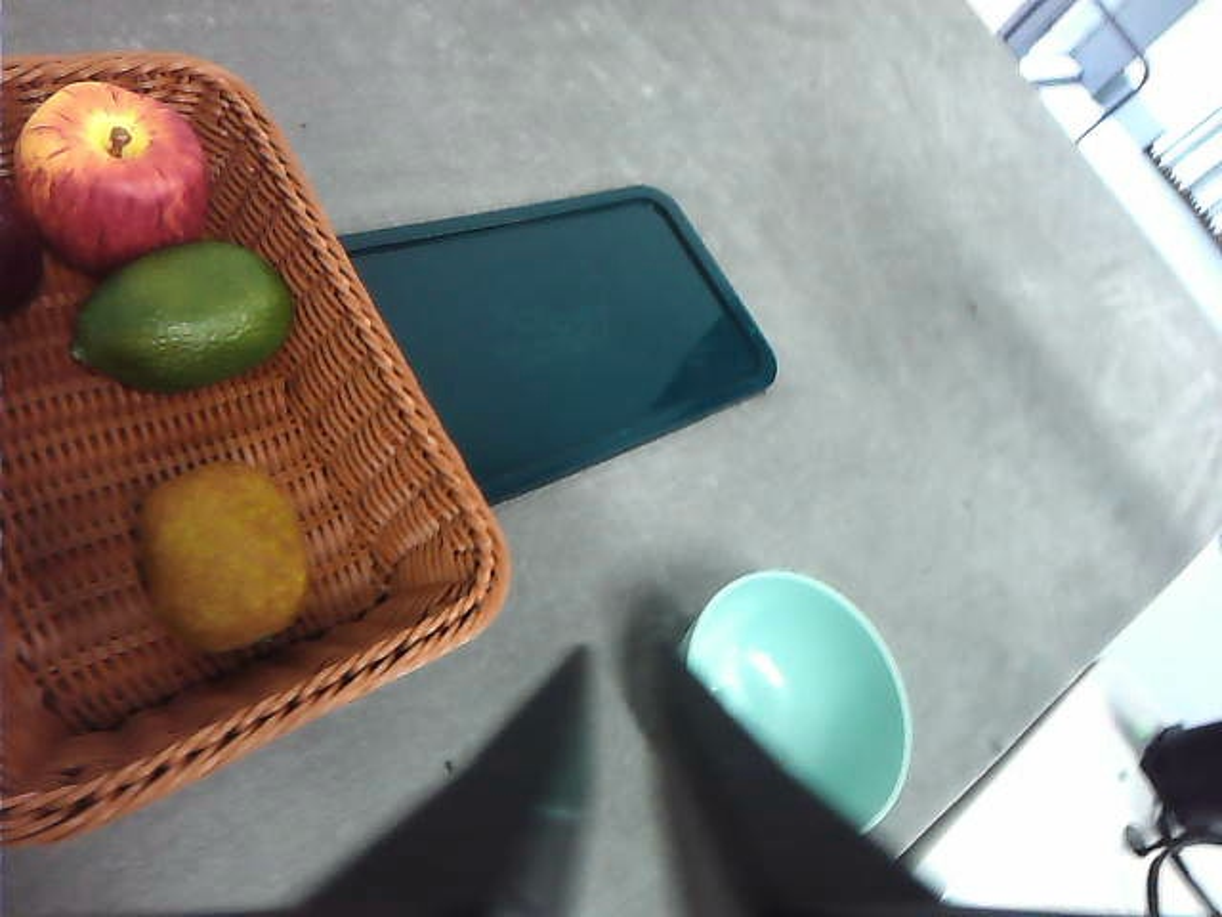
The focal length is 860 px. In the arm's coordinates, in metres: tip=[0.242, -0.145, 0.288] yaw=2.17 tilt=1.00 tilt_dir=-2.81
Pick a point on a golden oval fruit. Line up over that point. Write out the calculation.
Golden oval fruit: at (226, 554)
Spot straight below the gripper: (354, 906)
Error right in the picture ≈ -0.072 m
Error up in the picture ≈ 0.102 m
Picture right, in the arm's axes = (cos(yaw), sin(yaw)) = (cos(2.17), sin(2.17)) = (-0.564, 0.826)
Picture up, in the arm's axes = (-sin(yaw), cos(yaw)) = (-0.826, -0.564)
Move = error right × picture right + error up × picture up = -0.072 × (-0.564, 0.826) + 0.102 × (-0.826, -0.564) = (-0.044, -0.117) m
New position = tip + move = (0.242, -0.145) + (-0.044, -0.117) = (0.198, -0.262) m
Length of the move = √((-0.044)² + (-0.117)²) = 0.125 m
Lined up before moving (within 0.02 m)? 0.125 ≥ 0.02, so no
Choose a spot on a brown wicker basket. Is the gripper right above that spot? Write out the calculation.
Brown wicker basket: at (411, 469)
Spot straight below the gripper: (354, 906)
Error right in the picture ≈ -0.012 m (measured parallel to the ground, though from here the point appears right of the landing spot)
Error up in the picture ≈ 0.156 m
Picture right, in the arm's axes = (cos(yaw), sin(yaw)) = (cos(2.17), sin(2.17)) = (-0.564, 0.826)
Picture up, in the arm's axes = (-sin(yaw), cos(yaw)) = (-0.826, -0.564)
Move = error right × picture right + error up × picture up = -0.012 × (-0.564, 0.826) + 0.156 × (-0.826, -0.564) = (-0.122, -0.098) m
New position = tip + move = (0.242, -0.145) + (-0.122, -0.098) = (0.120, -0.243) m
Length of the move = √((-0.122)² + (-0.098)²) = 0.156 m
Lined up (within 0.02 m)? 0.156 ≥ 0.02, so no
